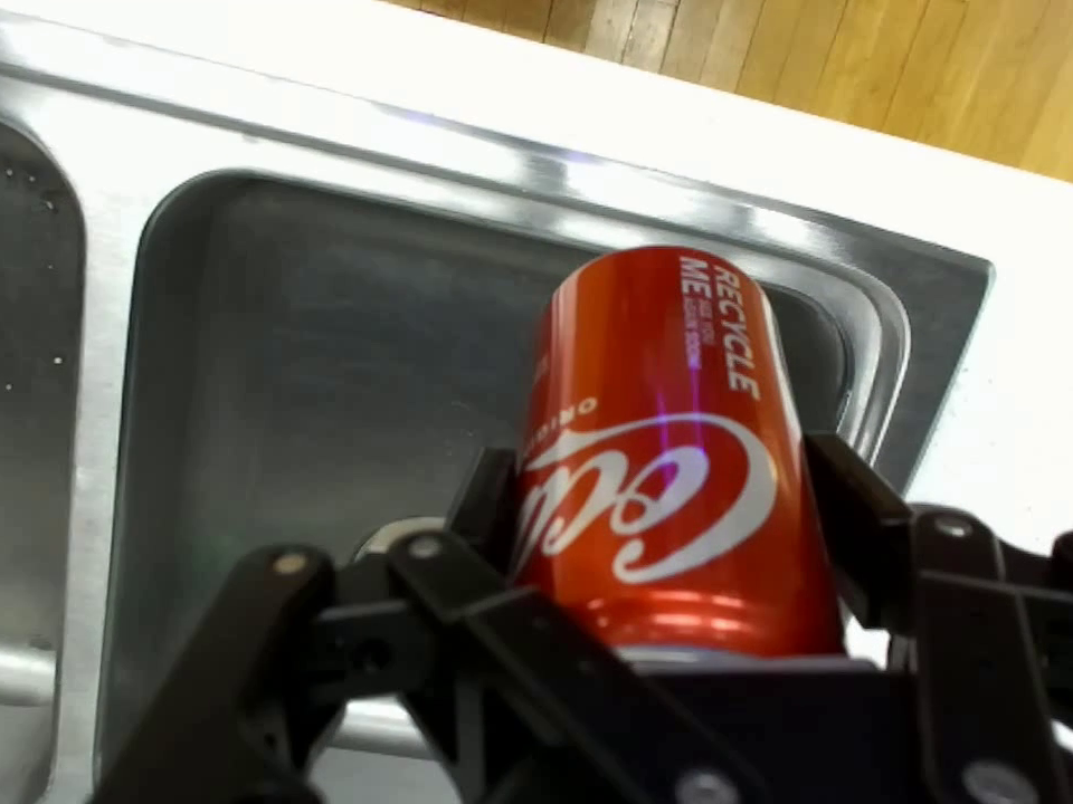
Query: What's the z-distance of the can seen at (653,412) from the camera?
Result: Maybe 14.1 centimetres.
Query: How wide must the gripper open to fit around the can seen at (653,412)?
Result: About 5.1 centimetres across.
